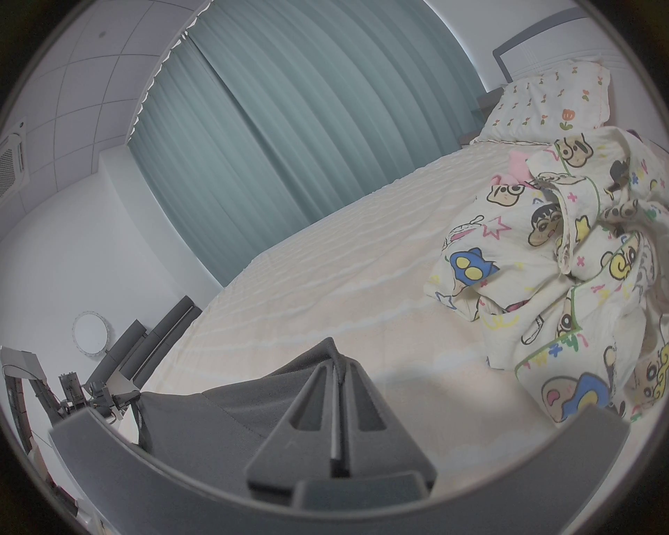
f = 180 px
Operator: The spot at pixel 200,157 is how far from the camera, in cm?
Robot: about 130 centimetres
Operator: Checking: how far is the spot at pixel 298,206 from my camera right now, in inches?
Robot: about 56 inches
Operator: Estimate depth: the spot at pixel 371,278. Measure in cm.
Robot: about 29 centimetres
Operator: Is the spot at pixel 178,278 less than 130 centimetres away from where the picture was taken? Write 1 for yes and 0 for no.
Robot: 0
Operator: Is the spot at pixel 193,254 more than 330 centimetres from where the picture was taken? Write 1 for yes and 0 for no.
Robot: 0
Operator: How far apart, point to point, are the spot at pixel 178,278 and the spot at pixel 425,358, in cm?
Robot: about 259 centimetres
